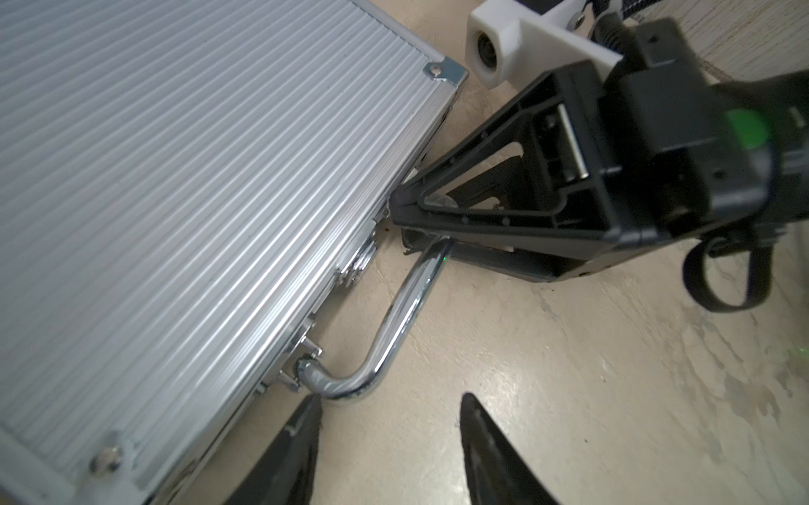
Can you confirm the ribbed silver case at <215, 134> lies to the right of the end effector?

No.

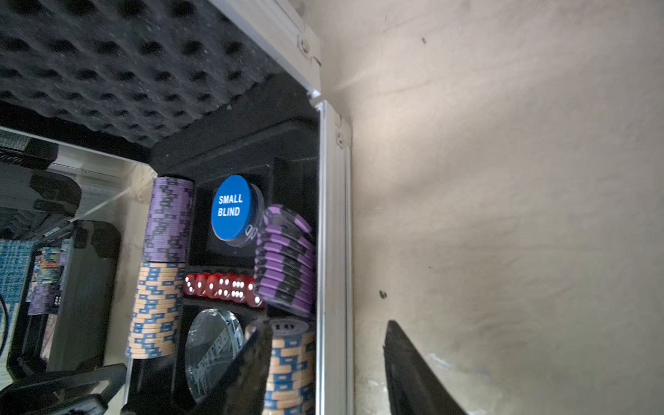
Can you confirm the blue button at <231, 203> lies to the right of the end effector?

No.

